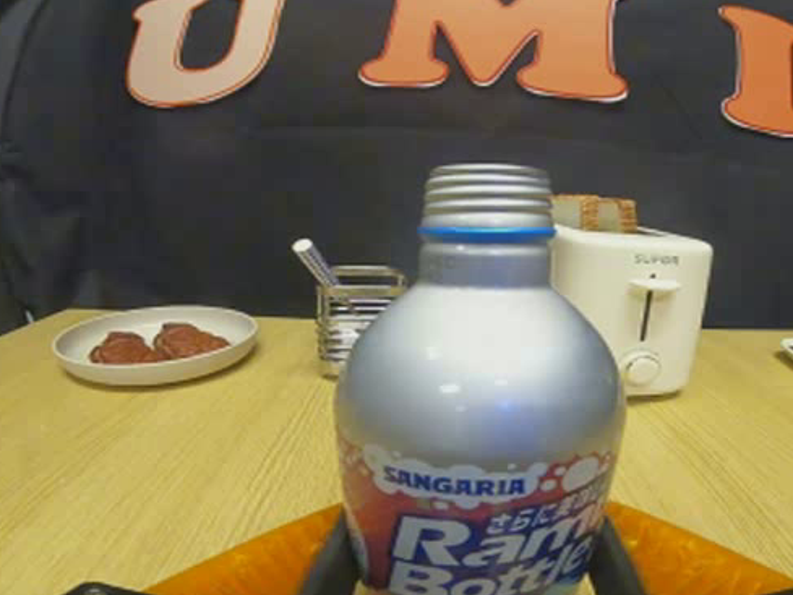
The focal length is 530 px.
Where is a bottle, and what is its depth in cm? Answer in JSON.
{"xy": [482, 386], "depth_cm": 9.5}
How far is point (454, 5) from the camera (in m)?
0.642
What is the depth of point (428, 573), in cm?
10.6
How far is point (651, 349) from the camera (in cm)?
41.3
